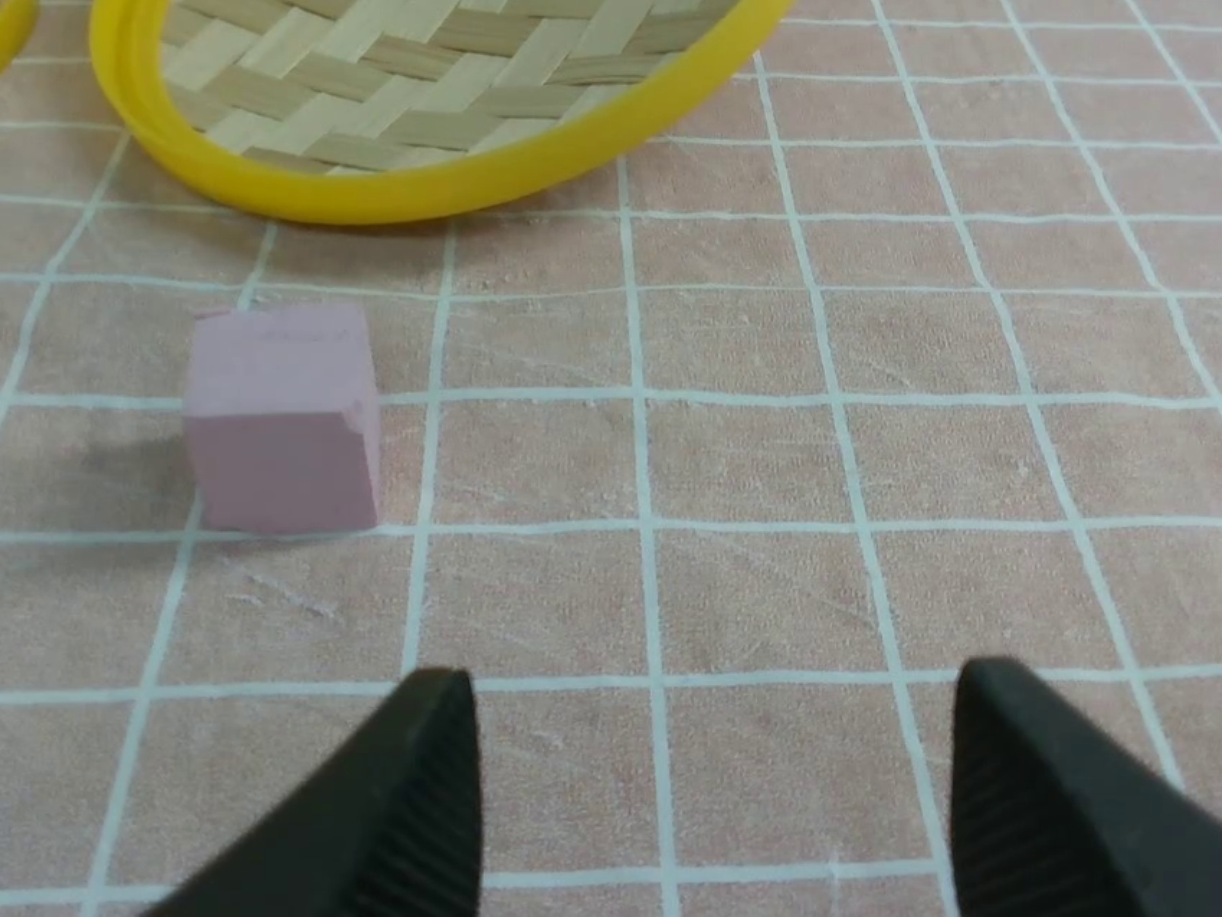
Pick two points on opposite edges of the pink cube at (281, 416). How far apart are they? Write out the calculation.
True size ≈ 4.7 cm
Endpoints: (277, 309), (286, 532)
Size in pixels = √((286 - 277)² + (532 - 309)²) = 223 px
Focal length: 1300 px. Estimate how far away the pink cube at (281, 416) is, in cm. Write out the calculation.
Depth = focal length · true size / size in pixels = 1300 · 4.7 / 223 = 27.4 cm
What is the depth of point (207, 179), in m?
0.356
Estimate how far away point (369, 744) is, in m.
0.099
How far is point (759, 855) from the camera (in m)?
0.229
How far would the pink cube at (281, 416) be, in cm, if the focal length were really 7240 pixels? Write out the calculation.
Depth = focal length · true size / size in pixels = 7240 · 4.7 / 223 = 152.6 cm
